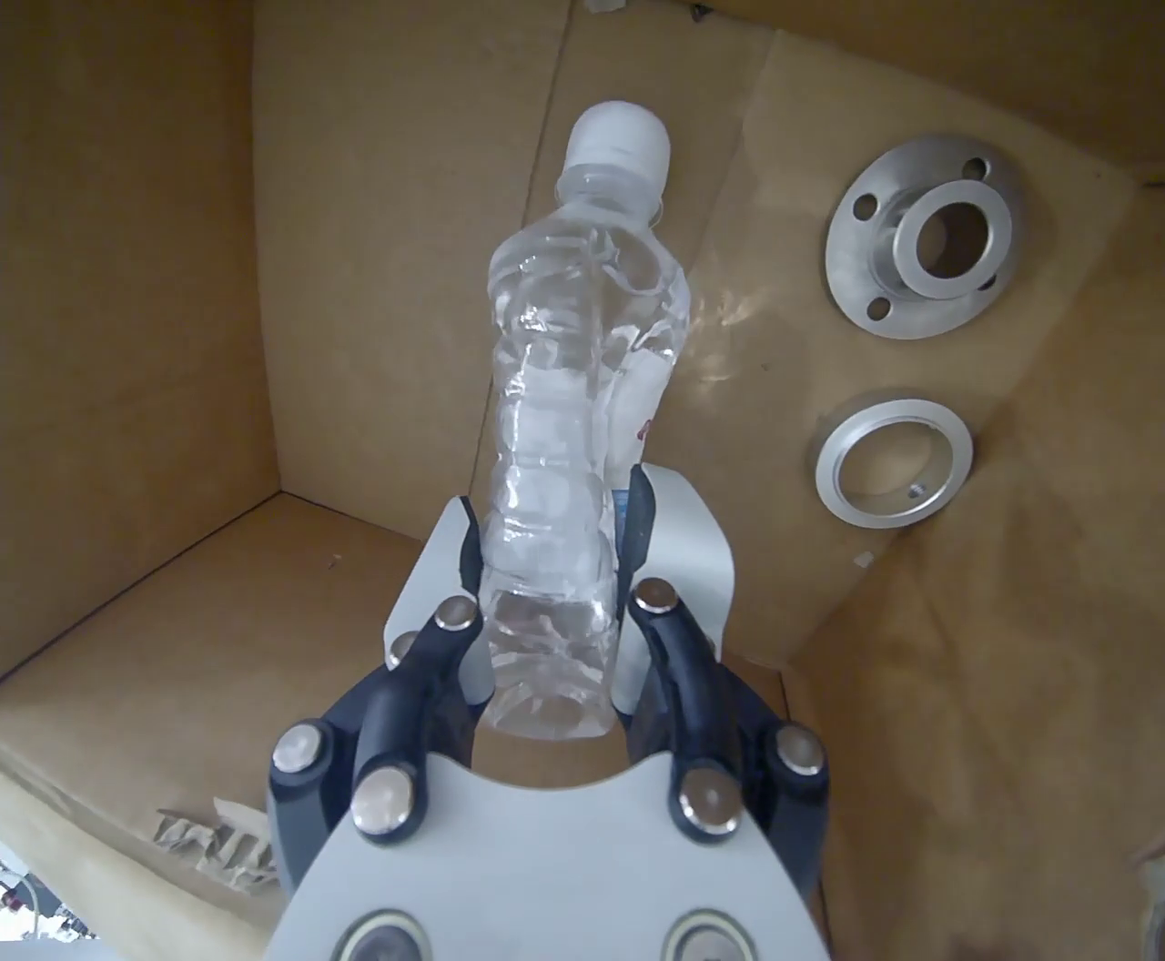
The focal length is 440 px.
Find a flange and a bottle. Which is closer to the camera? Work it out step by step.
Flange: at (884, 268), depth ≈ 12.5 cm
Bottle: at (556, 509), depth ≈ 9.7 cm
Compare the depths: 9.7 < 12.5
Answer: bottle
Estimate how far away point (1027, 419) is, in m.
0.131
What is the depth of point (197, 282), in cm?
16.6
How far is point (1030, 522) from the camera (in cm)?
12.1
